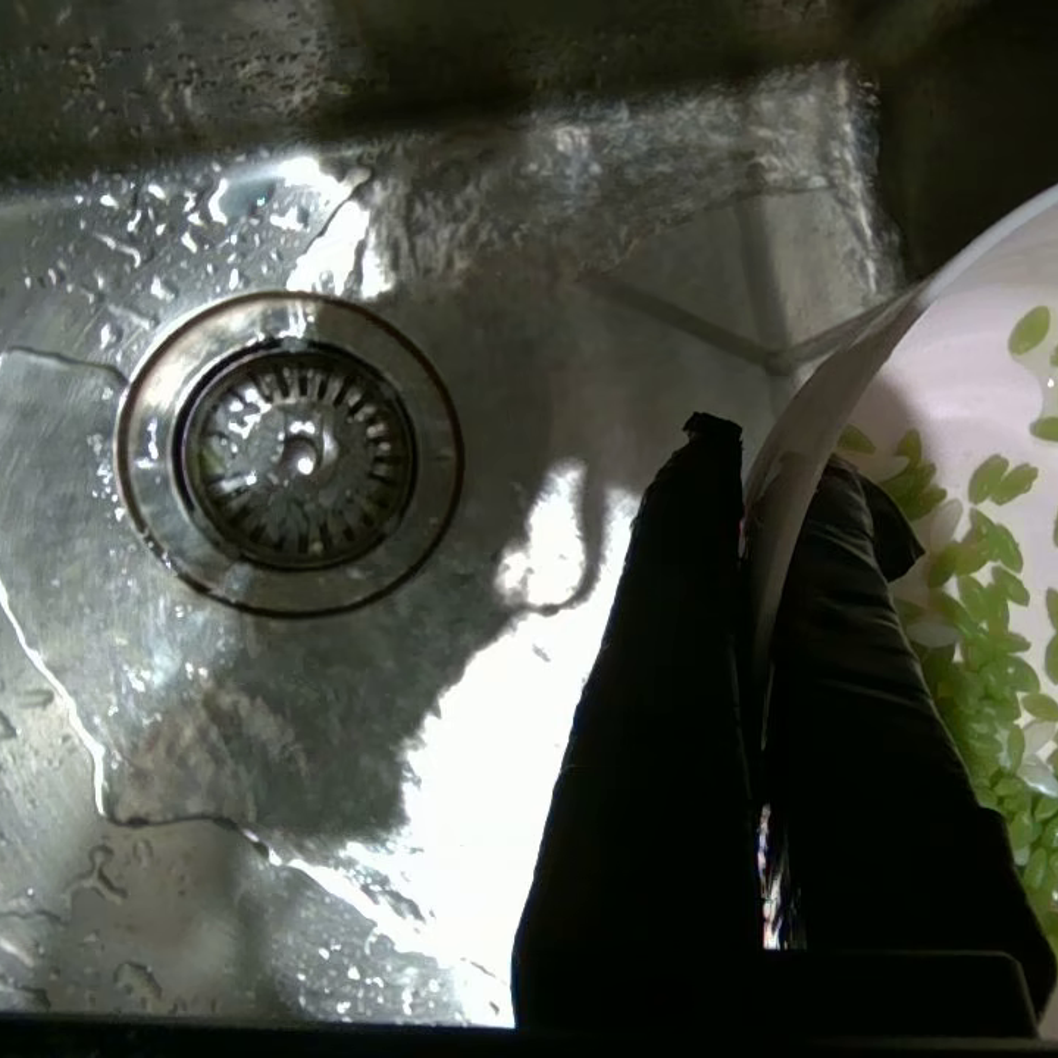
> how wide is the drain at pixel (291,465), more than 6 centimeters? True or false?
True
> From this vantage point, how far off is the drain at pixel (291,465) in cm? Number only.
35.0
